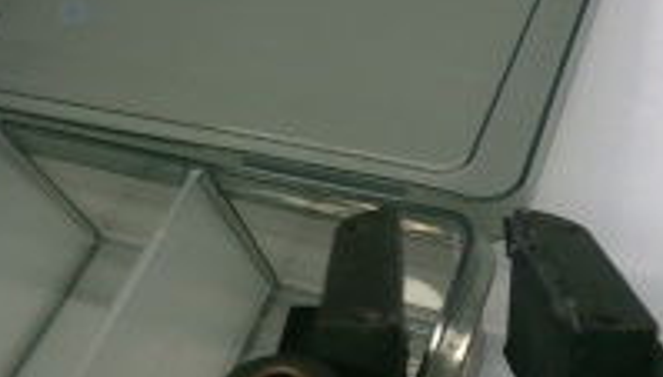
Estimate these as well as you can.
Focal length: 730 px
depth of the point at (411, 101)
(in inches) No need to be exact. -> 7 in
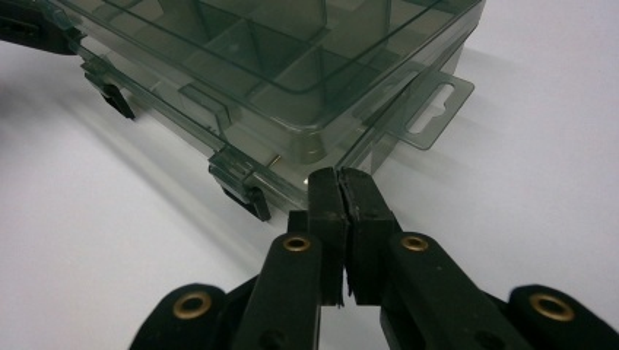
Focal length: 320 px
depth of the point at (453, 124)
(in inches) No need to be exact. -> 6 in
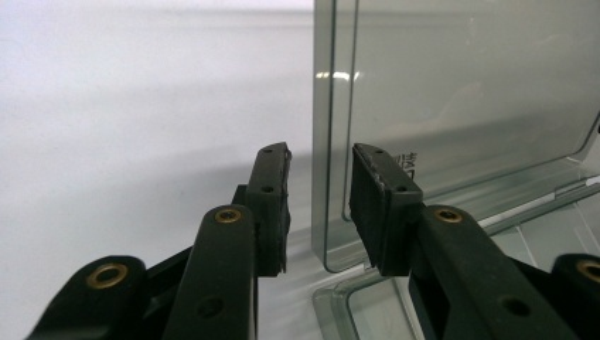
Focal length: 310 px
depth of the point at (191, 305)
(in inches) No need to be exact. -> 2 in
